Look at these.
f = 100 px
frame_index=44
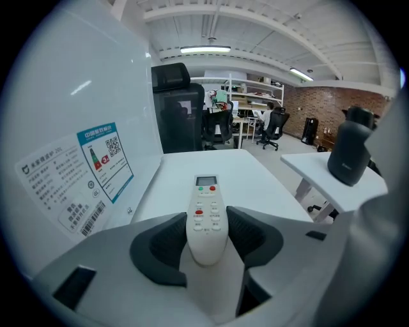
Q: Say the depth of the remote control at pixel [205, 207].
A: about 4 in
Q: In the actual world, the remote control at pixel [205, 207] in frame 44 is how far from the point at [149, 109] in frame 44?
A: about 8 in
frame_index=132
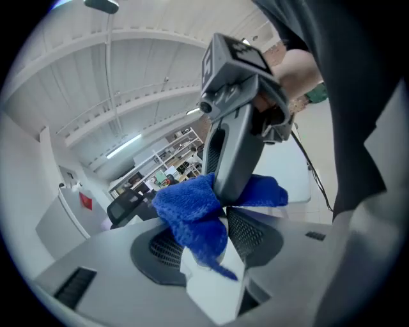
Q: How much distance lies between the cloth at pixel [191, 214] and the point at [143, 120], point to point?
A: about 138 in
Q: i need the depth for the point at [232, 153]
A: about 4 in
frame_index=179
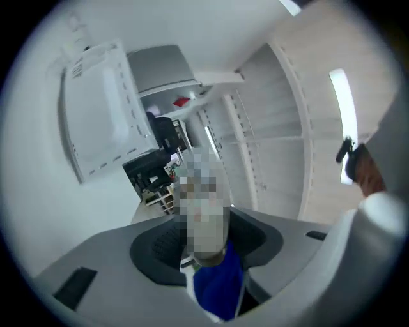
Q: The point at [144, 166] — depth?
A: about 31 in
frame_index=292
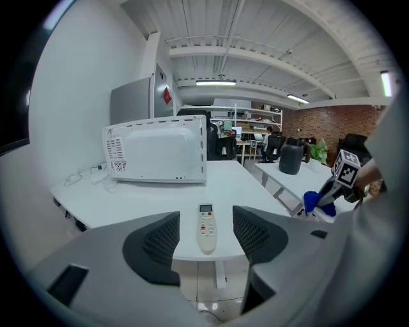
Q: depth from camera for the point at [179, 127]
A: about 12 in
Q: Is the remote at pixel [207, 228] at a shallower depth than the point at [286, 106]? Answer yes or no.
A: yes
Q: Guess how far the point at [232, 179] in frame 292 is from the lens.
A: about 17 in
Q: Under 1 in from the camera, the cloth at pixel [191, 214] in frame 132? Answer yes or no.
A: no
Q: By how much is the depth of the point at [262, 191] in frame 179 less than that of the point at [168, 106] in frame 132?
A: 16 in
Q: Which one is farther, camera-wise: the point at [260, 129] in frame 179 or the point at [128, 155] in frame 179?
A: the point at [260, 129] in frame 179
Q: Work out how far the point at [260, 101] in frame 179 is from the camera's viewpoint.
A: about 61 in
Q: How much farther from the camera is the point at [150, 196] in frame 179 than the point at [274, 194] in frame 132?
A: 89 in
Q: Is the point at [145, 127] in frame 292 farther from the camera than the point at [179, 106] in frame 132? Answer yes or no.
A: no
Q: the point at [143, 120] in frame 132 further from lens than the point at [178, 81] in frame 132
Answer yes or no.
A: yes
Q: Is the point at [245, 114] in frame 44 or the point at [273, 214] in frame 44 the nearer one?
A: the point at [273, 214] in frame 44
